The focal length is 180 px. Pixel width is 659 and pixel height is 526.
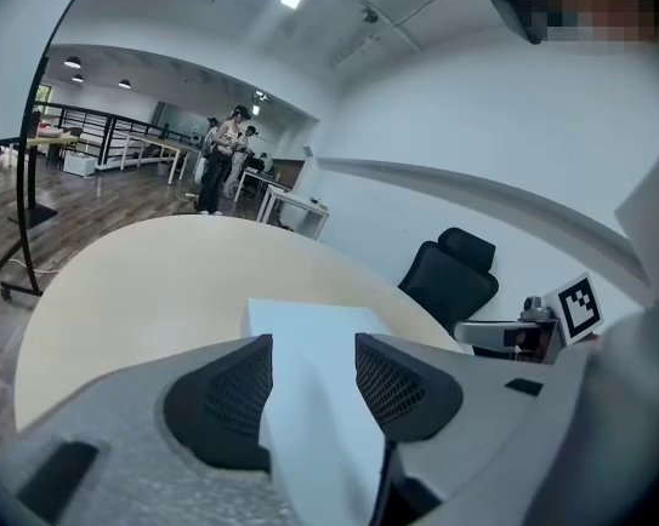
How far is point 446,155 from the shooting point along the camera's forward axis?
1036 mm

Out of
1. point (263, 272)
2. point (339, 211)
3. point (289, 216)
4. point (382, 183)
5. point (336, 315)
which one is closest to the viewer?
point (336, 315)

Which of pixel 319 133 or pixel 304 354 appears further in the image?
pixel 319 133

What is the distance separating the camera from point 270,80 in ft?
6.51

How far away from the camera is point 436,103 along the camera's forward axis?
3.565 feet

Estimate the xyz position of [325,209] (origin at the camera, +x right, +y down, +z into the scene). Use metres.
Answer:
(-0.045, -0.746, 2.457)

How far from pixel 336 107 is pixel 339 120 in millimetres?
505

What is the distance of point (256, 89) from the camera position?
2.03 metres

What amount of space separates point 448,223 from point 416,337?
0.97 m

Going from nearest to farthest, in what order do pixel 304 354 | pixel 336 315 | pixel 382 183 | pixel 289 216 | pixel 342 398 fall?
pixel 342 398 → pixel 304 354 → pixel 336 315 → pixel 382 183 → pixel 289 216

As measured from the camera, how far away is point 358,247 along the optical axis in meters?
1.82

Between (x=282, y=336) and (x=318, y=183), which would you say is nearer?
(x=282, y=336)

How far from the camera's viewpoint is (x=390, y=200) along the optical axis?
5.214 feet

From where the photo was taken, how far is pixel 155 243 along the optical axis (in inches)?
11.34

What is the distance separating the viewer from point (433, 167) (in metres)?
1.11

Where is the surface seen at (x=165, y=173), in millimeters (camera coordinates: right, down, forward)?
(-3573, -1909, 2837)

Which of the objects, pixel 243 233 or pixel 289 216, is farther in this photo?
pixel 289 216

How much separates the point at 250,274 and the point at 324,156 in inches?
109.31

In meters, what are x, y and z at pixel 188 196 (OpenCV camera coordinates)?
(-2.368, -1.090, 2.459)

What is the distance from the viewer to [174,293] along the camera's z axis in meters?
0.23

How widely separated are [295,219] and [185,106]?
15.038 ft

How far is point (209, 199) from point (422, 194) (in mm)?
2630

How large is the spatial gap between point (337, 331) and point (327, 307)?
52mm
